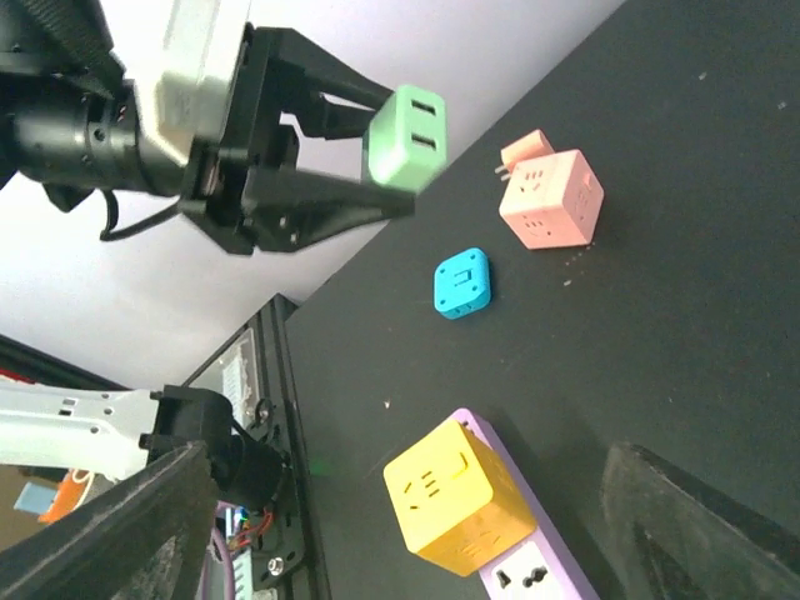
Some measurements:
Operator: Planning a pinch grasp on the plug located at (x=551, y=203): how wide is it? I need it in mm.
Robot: Approx. 91mm.
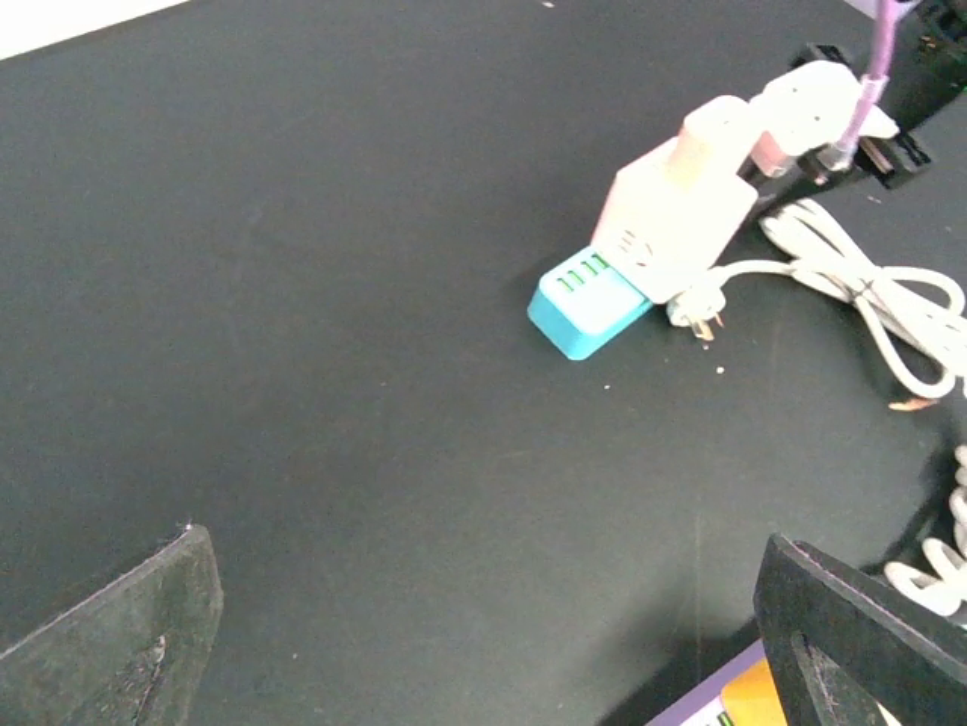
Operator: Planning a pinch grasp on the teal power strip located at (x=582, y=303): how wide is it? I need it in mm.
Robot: Approx. 56mm.
